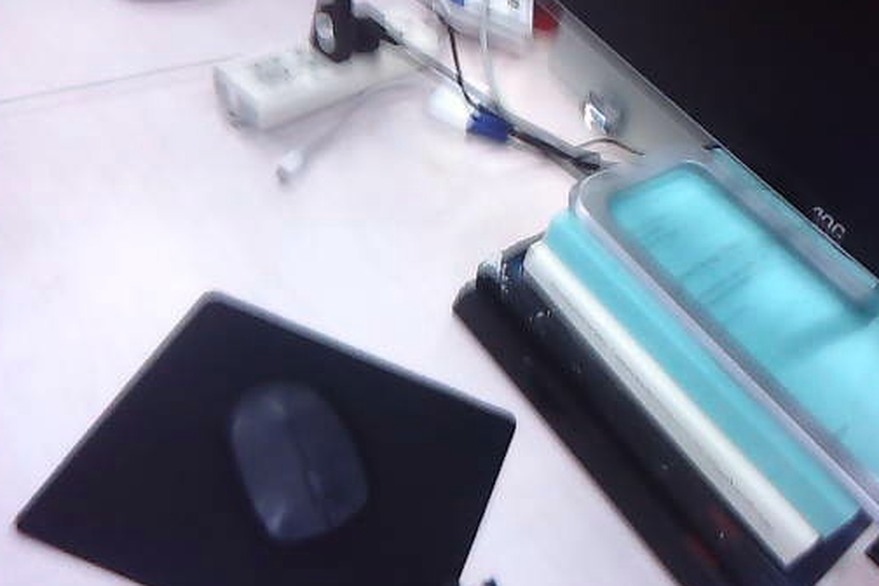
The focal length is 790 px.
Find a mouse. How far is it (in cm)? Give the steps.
Location: (295, 459)
Edge pixels: (263, 385), (327, 530)
Size in pixels = √((327 − 263)² + (530 − 385)²) = 158 px
Real size ≈ 9.3 cm
Distance from the camera = focal length × real size ÷ size in pixels = 790 × 9.3 ÷ 158 = 46.5 cm
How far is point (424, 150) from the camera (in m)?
0.690
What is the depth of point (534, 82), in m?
0.801
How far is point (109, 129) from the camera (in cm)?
60.8
